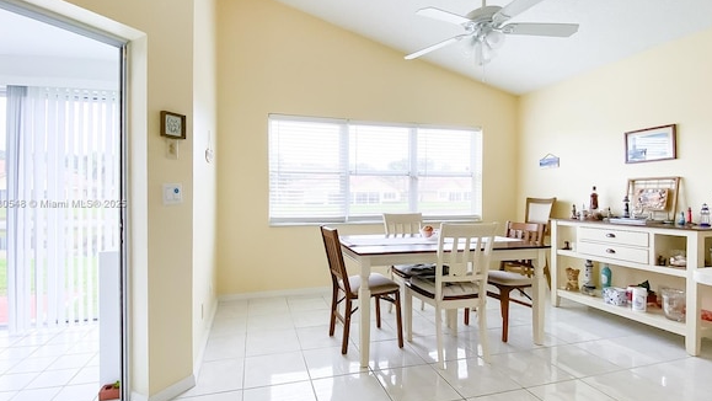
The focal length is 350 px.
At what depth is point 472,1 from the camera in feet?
9.93

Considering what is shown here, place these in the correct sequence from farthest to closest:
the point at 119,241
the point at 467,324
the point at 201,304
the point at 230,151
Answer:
the point at 230,151 → the point at 467,324 → the point at 201,304 → the point at 119,241

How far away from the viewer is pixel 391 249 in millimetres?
2530

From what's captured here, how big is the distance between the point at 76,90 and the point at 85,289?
5.55 feet

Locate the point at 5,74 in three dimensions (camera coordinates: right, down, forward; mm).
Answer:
(-2718, -977, 2758)

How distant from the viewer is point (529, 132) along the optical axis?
4.60 m

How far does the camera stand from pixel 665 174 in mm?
3037

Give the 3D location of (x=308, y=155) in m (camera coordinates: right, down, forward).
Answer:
(-0.56, -0.53, 4.09)

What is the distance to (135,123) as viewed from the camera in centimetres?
192

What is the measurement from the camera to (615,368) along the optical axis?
7.56ft

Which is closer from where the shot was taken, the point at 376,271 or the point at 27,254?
the point at 27,254

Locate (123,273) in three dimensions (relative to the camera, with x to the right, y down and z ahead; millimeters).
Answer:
(-1286, 406, 1943)

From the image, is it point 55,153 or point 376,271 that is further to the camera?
point 376,271

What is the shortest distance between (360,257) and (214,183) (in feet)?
6.41

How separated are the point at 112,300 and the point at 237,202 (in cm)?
182

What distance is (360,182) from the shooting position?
4268 millimetres

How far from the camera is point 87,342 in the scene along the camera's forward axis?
109 inches

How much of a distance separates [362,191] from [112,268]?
2.72 m

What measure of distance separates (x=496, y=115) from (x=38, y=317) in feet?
17.6

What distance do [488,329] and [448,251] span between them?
106 cm

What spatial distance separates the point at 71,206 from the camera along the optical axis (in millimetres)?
2931

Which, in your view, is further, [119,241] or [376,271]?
[376,271]

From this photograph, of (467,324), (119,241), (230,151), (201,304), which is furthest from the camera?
(230,151)
